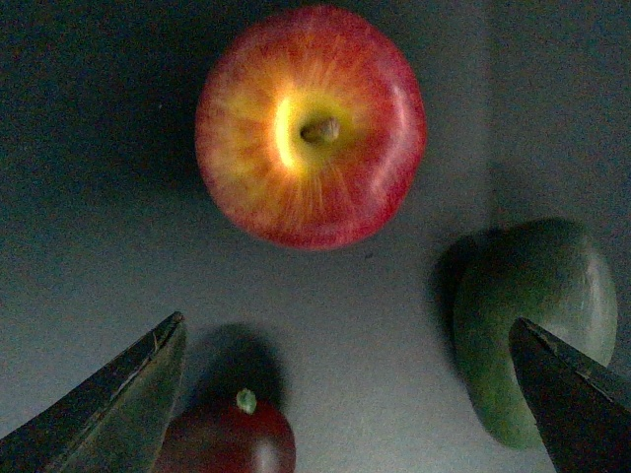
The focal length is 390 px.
Q: fingertip offset to the small dark-red fruit at (228, 439) in gripper frame?
Answer:
4.1 cm to the left, 7.1 cm down, 1.6 cm forward
What's the depth to the green fruit at (535, 280)?
Answer:
14.6 cm
What's the distance between the gripper's fingertips and the apple at (311, 126)?
Answer:
5.9 cm
I need to center on the green fruit at (535, 280). Shift left or right?
Answer:
right
